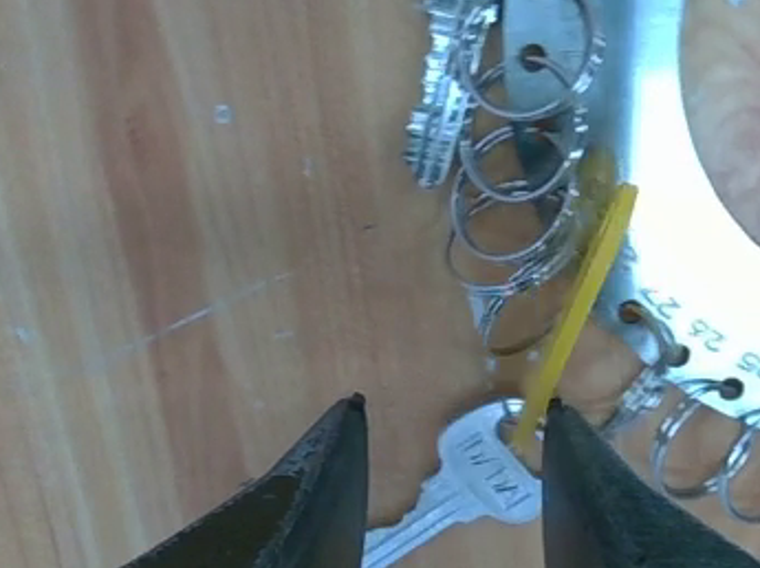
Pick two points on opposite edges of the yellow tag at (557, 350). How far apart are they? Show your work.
Actual size ≈ 5.2 cm
Edge pixels: (513, 447), (632, 186)
Size in pixels = √((632 − 513)² + (447 − 186)²) = 287 px
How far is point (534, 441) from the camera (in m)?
0.173
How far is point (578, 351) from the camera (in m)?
0.169
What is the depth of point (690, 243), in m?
0.160
